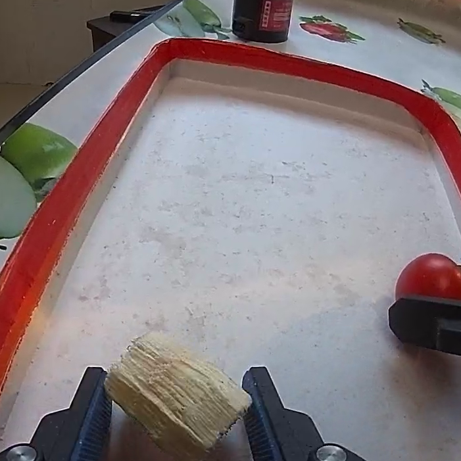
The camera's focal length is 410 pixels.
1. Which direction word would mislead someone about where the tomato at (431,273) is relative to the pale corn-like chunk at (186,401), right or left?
left
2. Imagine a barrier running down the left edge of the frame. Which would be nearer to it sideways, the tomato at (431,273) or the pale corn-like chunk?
the pale corn-like chunk
